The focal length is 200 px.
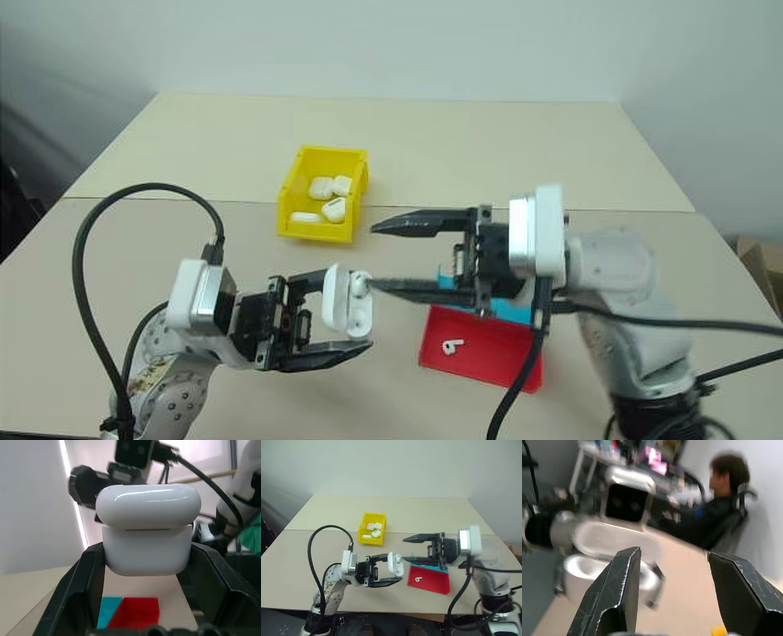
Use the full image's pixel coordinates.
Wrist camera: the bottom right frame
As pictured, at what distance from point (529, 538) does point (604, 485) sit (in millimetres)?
187

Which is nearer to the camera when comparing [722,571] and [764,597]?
[764,597]

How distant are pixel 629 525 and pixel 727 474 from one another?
1075 millimetres

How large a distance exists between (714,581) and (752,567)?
0.026m

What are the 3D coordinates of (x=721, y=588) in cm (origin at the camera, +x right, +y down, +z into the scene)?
(2.9, 2.1, 8.4)

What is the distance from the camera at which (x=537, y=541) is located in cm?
30.2

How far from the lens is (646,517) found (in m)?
0.199

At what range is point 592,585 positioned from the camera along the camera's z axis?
0.067 meters

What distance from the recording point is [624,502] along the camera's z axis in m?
0.189

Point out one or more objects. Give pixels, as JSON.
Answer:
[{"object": "seated person", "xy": [727, 496]}]

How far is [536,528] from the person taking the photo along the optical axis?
295mm

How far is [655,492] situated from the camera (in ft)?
0.653

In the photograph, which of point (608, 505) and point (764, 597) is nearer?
point (764, 597)

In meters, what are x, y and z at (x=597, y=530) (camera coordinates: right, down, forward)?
(-0.046, -0.006, 0.173)

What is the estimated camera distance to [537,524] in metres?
0.293

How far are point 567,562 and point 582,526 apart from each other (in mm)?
40

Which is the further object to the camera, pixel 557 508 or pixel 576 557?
pixel 557 508

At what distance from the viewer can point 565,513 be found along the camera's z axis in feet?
0.926
